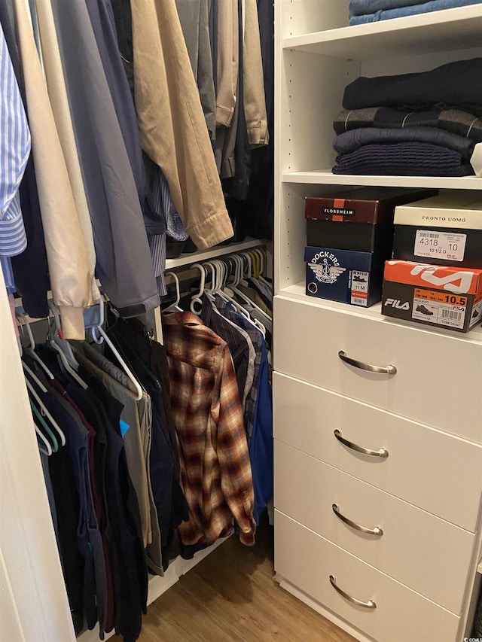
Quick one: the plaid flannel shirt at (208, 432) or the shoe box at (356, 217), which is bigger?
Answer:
plaid flannel shirt
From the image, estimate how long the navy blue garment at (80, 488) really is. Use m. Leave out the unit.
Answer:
0.62
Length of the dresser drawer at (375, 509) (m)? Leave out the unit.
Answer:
0.58
